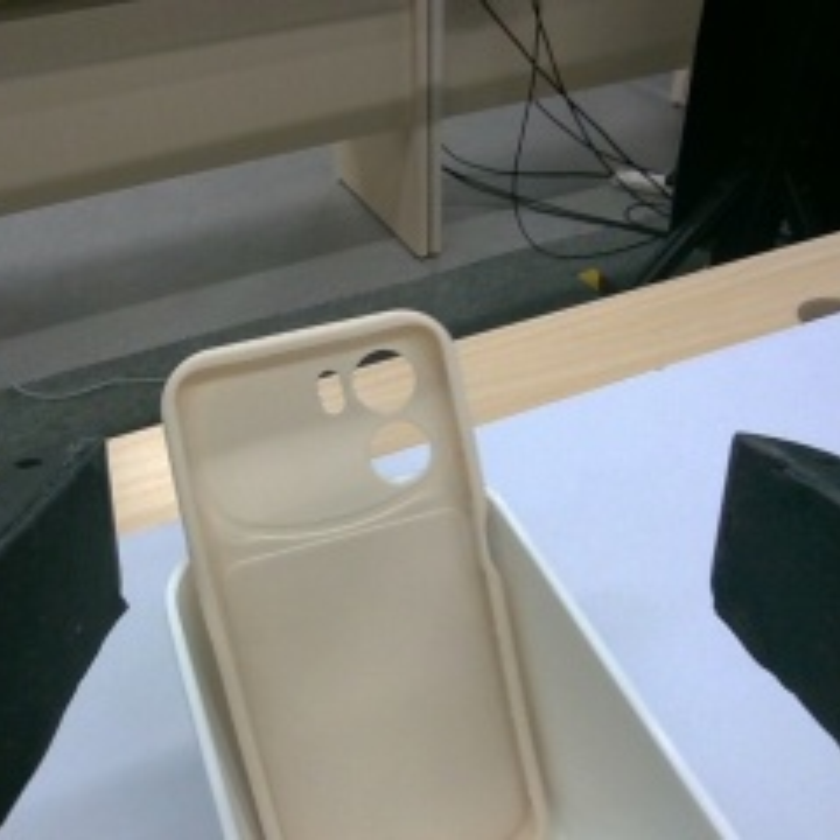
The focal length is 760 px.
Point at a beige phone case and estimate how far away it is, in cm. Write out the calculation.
Location: (344, 575)
Opposite edges: (210, 626), (491, 568)
Size in pixels = sqrt((491 - 210)^2 + (626 - 568)^2) = 287 px
Real size: about 8.4 cm
Depth = focal length * real size / size in pixels = 760 * 8.4 / 287 = 22.2 cm
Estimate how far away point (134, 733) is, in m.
0.280
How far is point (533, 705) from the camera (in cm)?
22.4
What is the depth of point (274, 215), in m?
2.168
